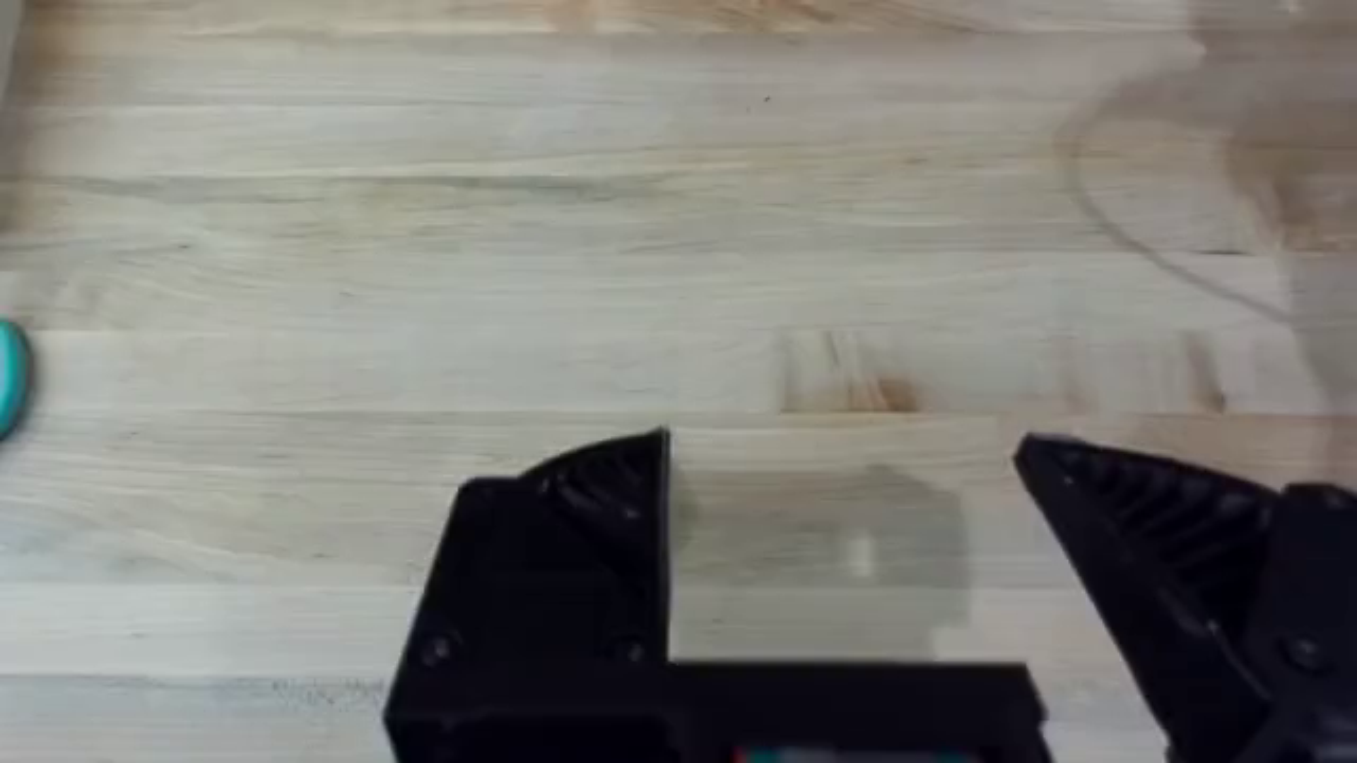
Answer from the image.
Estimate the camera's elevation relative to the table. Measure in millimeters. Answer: 413mm
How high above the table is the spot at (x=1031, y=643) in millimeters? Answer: 0mm
